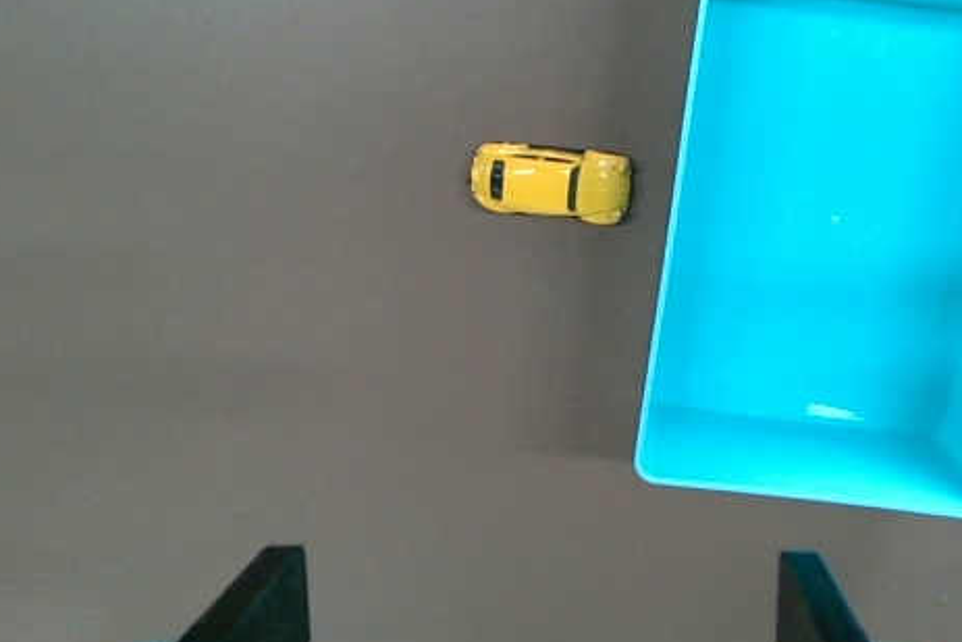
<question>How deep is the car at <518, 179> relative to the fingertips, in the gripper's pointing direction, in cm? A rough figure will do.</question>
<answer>37 centimeters.</answer>
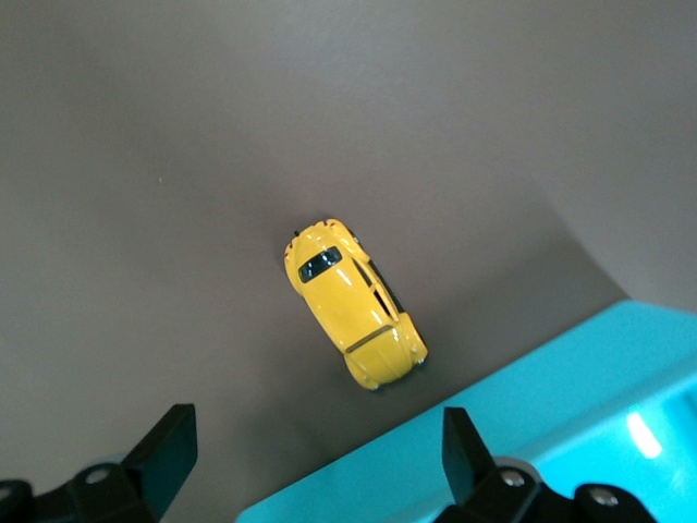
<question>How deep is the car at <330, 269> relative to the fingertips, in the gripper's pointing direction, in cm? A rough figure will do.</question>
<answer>7 centimeters.</answer>
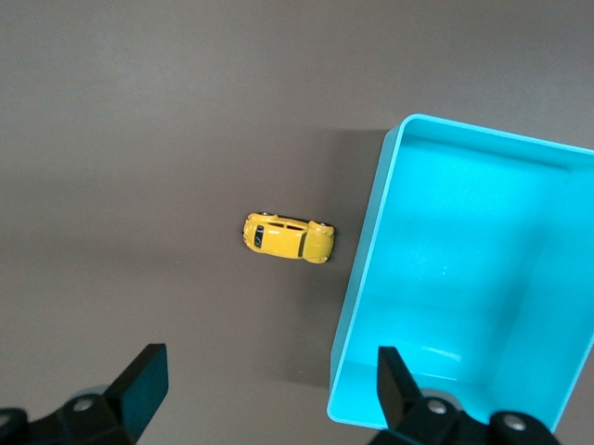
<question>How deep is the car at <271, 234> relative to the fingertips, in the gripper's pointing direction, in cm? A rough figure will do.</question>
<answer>24 centimeters.</answer>
